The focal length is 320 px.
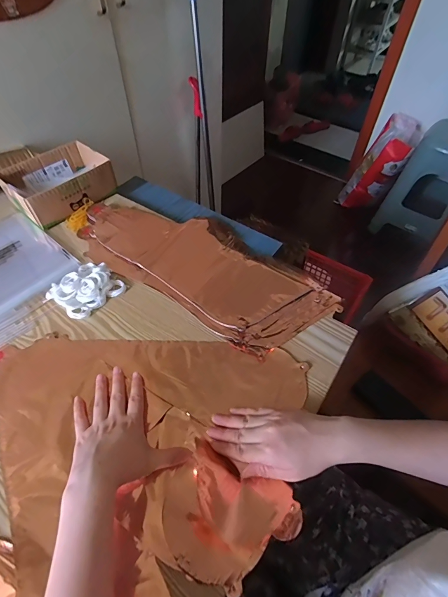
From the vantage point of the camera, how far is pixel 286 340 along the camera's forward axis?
0.486m

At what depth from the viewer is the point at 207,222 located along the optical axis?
65.4cm

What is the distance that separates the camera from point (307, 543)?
42.4 cm

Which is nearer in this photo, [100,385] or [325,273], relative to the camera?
[100,385]

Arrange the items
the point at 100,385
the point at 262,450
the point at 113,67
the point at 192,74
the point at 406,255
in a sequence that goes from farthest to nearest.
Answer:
the point at 406,255
the point at 192,74
the point at 113,67
the point at 100,385
the point at 262,450

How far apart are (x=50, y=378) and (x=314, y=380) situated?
36.4 cm

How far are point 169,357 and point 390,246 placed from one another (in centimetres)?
184.5

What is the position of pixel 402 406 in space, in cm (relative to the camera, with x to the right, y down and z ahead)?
(41.0, 24.8, 74.2)

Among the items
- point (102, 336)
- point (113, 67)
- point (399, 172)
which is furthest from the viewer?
point (399, 172)

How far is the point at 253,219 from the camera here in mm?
1013

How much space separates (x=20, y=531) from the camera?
33.7 cm

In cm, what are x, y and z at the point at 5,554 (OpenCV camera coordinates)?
(-21.9, 25.7, 32.4)

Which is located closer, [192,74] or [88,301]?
[88,301]

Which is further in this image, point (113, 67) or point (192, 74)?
point (192, 74)

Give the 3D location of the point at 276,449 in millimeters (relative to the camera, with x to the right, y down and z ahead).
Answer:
(56, 163, 347)

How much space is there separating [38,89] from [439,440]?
3.297 feet

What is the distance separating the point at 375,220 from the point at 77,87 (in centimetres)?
164.6

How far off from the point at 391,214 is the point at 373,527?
1.700 m

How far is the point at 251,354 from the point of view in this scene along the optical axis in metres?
0.470

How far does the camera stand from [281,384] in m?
0.441

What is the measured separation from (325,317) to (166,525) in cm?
34.6

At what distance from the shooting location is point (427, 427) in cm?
37.2

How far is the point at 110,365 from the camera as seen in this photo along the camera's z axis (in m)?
0.454
